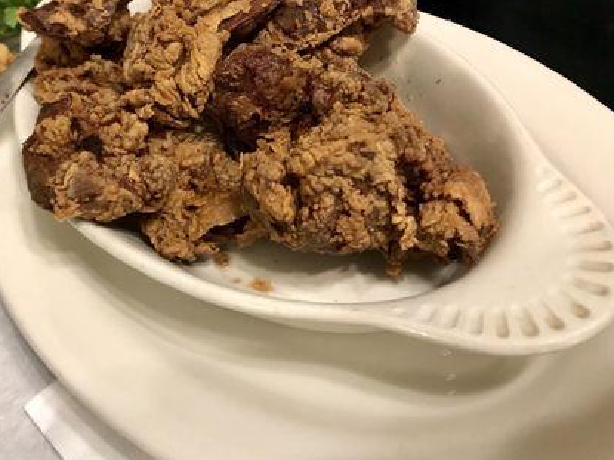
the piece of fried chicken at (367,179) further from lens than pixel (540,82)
no
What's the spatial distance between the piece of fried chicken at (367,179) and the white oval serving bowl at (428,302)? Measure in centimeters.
4.9 centimeters
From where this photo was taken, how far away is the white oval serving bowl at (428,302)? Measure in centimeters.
34.2 centimeters
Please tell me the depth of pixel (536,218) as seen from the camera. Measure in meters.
0.351 meters
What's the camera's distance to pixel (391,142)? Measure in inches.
14.6 inches
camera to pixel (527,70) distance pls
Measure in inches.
16.7 inches
